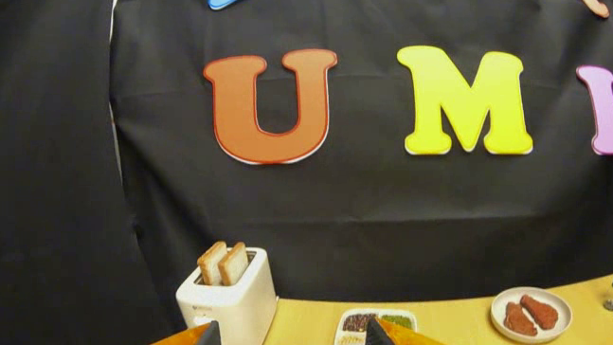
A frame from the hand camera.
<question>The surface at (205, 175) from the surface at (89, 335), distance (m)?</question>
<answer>0.550 m</answer>
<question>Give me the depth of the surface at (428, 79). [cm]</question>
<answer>58.6 cm</answer>
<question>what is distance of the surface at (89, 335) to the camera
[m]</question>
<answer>0.483 m</answer>
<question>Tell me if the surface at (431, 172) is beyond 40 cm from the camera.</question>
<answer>yep</answer>
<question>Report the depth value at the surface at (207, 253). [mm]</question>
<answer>460 mm</answer>
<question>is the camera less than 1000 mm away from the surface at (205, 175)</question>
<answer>yep</answer>
